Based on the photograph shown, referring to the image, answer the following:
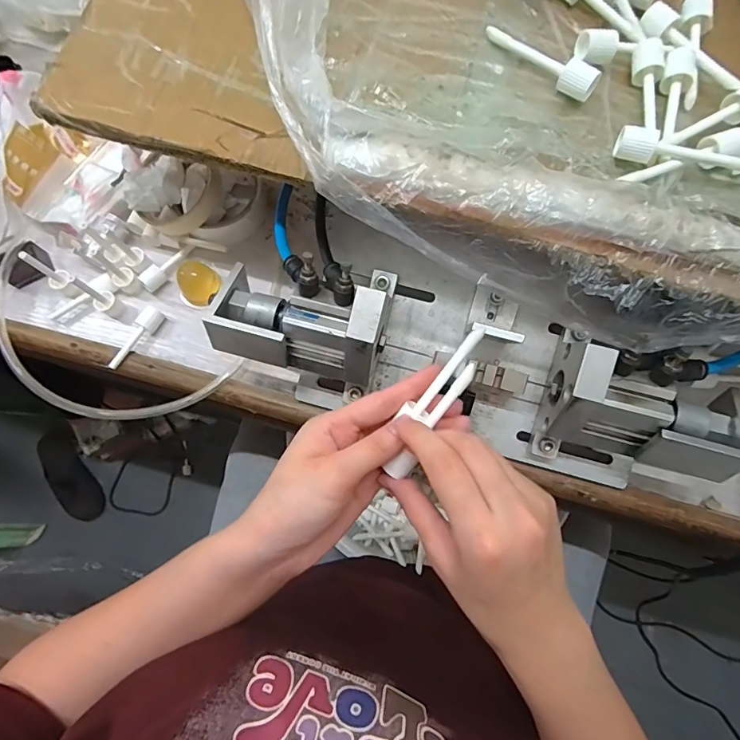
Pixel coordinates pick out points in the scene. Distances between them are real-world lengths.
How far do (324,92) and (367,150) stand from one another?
44 millimetres

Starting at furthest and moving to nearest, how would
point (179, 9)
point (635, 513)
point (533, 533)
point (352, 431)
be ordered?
1. point (635, 513)
2. point (179, 9)
3. point (352, 431)
4. point (533, 533)

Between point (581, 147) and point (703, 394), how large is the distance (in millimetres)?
233

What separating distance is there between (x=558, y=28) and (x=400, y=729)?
0.44 metres

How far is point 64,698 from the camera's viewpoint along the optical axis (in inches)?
9.81

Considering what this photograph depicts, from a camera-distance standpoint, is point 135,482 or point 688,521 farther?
point 135,482

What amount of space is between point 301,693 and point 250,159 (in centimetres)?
31.0

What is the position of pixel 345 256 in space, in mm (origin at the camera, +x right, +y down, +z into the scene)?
(-20, -95, 382)

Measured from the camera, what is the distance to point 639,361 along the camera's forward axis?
294mm

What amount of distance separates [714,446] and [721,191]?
0.16 meters

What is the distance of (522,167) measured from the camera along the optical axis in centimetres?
26.7

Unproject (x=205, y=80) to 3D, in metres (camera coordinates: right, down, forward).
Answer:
(-0.113, -0.198, 0.316)

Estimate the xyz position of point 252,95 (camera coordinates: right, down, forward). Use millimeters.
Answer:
(-80, -187, 313)

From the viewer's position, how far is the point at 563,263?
0.27 meters

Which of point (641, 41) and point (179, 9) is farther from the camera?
point (179, 9)

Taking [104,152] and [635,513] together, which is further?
[104,152]

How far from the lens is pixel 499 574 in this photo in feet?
0.69

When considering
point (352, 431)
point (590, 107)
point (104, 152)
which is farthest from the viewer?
point (104, 152)

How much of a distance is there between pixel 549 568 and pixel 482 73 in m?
0.31

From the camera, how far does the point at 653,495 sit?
37.1cm

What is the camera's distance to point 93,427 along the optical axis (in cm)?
102.5

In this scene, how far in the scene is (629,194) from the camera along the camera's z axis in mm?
262

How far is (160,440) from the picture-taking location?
3.619 feet
